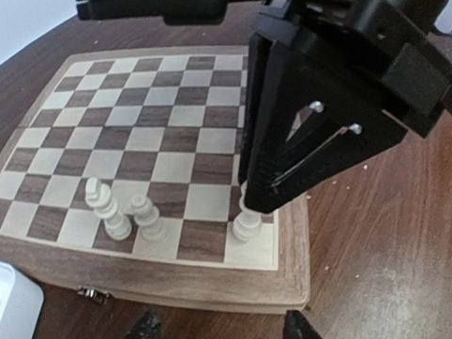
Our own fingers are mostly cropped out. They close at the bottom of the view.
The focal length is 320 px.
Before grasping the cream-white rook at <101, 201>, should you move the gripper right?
No.
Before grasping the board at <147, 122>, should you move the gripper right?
No.
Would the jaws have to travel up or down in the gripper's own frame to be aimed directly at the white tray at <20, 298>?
down
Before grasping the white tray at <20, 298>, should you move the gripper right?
No.
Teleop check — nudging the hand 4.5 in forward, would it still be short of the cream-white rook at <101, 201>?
No.
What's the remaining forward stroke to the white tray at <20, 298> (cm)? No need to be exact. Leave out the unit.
5
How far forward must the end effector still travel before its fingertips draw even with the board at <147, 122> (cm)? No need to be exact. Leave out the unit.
20
